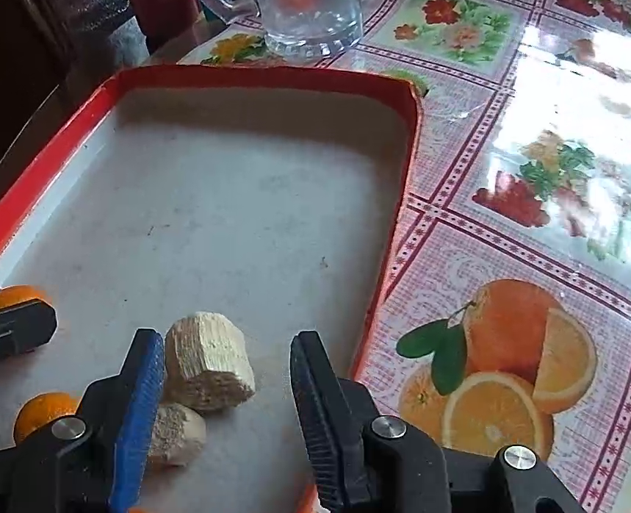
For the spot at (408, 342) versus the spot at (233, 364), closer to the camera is the spot at (233, 364).
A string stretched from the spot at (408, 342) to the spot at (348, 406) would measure 92 millimeters.
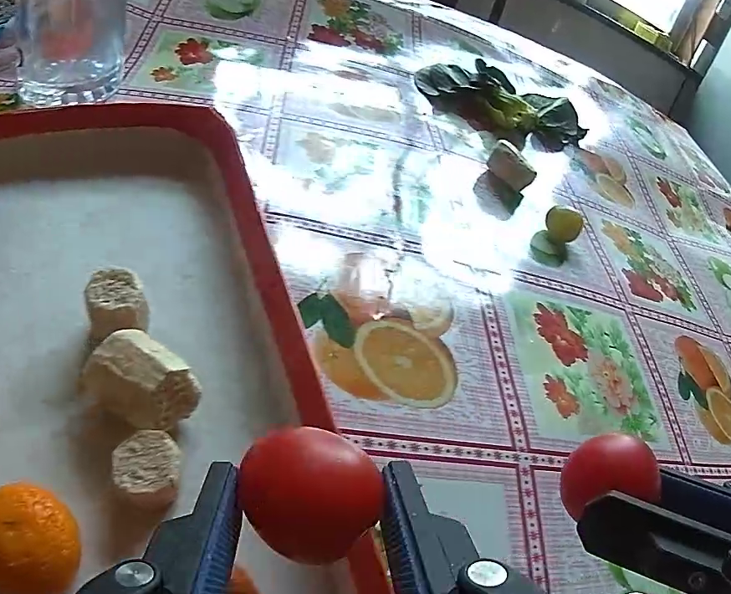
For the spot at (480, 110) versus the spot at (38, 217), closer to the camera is the spot at (38, 217).
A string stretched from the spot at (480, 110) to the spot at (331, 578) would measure 415 millimeters.
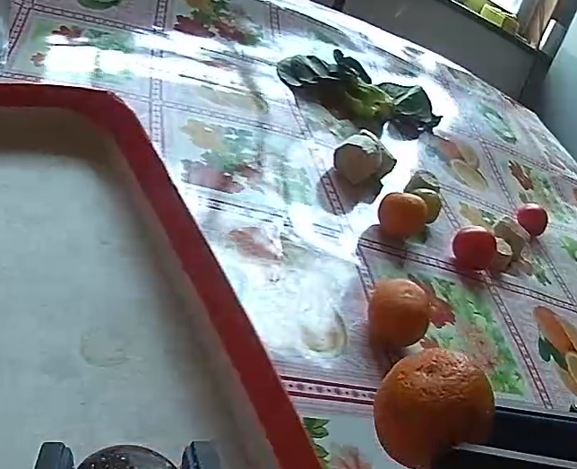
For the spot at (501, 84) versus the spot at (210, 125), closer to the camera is the spot at (210, 125).
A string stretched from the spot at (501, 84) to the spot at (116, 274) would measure 2005 millimeters.
